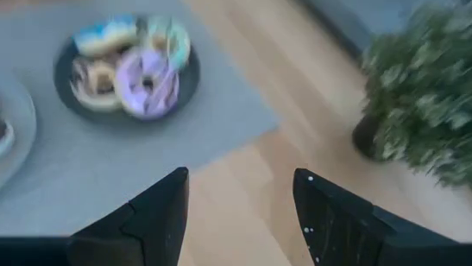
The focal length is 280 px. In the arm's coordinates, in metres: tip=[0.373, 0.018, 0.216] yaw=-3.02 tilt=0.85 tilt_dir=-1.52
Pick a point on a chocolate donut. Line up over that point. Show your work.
Chocolate donut: pixel (96, 77)
Spot straight below the gripper: (211, 249)
Offset right in the picture ~ -0.154 m
Offset up in the picture ~ 0.199 m
Picture right, in the arm's axes = (cos(yaw), sin(yaw)) = (cos(-3.02), sin(-3.02)) = (-0.993, -0.121)
Picture up, in the arm's axes = (-sin(yaw), cos(yaw)) = (0.121, -0.993)
Move = offset right * picture right + offset up * picture up = -0.154 * (-0.993, -0.121) + 0.199 * (0.121, -0.993) = (0.177, -0.179) m
Target = tip + move = (0.373, 0.018) + (0.177, -0.179) = (0.550, -0.161) m
Length of the move = sqrt(0.177**2 + (-0.179)**2) = 0.252 m
Lined up already (within 0.02 m)? 0.252 >= 0.02, so no
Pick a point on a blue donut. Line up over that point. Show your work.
Blue donut: pixel (107, 34)
Spot straight below the gripper: (211, 249)
Offset right in the picture ~ -0.140 m
Offset up in the picture ~ 0.244 m
Picture right, in the arm's axes = (cos(yaw), sin(yaw)) = (cos(-3.02), sin(-3.02)) = (-0.993, -0.121)
Picture up, in the arm's axes = (-sin(yaw), cos(yaw)) = (0.121, -0.993)
Move = offset right * picture right + offset up * picture up = -0.140 * (-0.993, -0.121) + 0.244 * (0.121, -0.993) = (0.169, -0.225) m
Target = tip + move = (0.373, 0.018) + (0.169, -0.225) = (0.542, -0.207) m
Length of the move = sqrt(0.169**2 + (-0.225)**2) = 0.281 m
Lined up already (within 0.02 m)? 0.281 >= 0.02, so no
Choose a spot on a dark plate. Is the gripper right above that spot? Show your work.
Dark plate: pixel (185, 94)
Spot straight below the gripper: (211, 249)
Offset right in the picture ~ -0.041 m
Offset up in the picture ~ 0.201 m
Picture right, in the arm's axes = (cos(yaw), sin(yaw)) = (cos(-3.02), sin(-3.02)) = (-0.993, -0.121)
Picture up, in the arm's axes = (-sin(yaw), cos(yaw)) = (0.121, -0.993)
Move = offset right * picture right + offset up * picture up = -0.041 * (-0.993, -0.121) + 0.201 * (0.121, -0.993) = (0.065, -0.195) m
Target = tip + move = (0.373, 0.018) + (0.065, -0.195) = (0.438, -0.177) m
Length of the move = sqrt(0.065**2 + (-0.195)**2) = 0.206 m
Lined up (within 0.02 m)? 0.206 >= 0.02, so no
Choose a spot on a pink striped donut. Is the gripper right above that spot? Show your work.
Pink striped donut: pixel (147, 83)
Spot straight below the gripper: (211, 249)
Offset right in the picture ~ -0.087 m
Offset up in the picture ~ 0.193 m
Picture right, in the arm's axes = (cos(yaw), sin(yaw)) = (cos(-3.02), sin(-3.02)) = (-0.993, -0.121)
Picture up, in the arm's axes = (-sin(yaw), cos(yaw)) = (0.121, -0.993)
Move = offset right * picture right + offset up * picture up = -0.087 * (-0.993, -0.121) + 0.193 * (0.121, -0.993) = (0.110, -0.181) m
Target = tip + move = (0.373, 0.018) + (0.110, -0.181) = (0.483, -0.163) m
Length of the move = sqrt(0.110**2 + (-0.181)**2) = 0.212 m
Lined up (within 0.02 m)? 0.212 >= 0.02, so no
